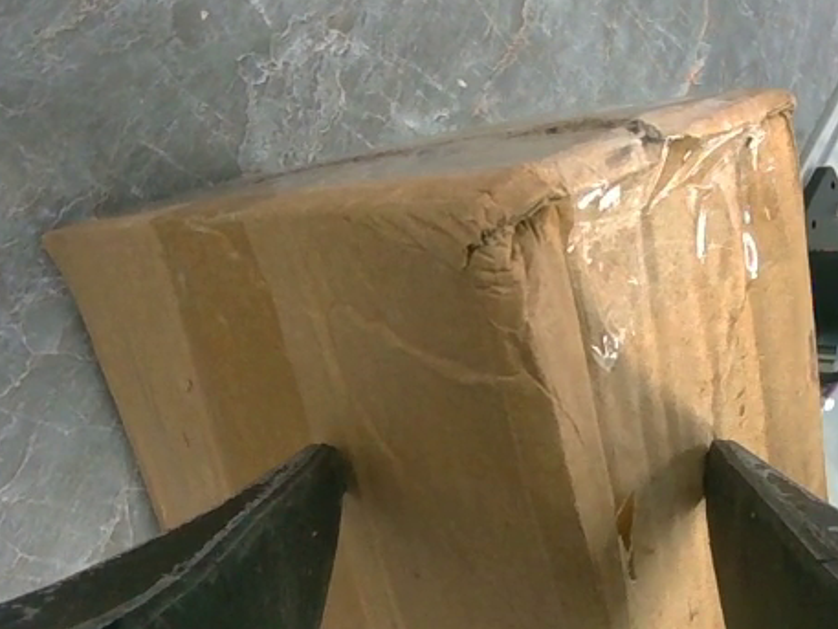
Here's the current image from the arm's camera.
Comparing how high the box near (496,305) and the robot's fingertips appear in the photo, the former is higher.
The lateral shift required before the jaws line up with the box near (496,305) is 0.2 cm to the left.
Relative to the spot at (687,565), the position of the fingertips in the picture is higher.
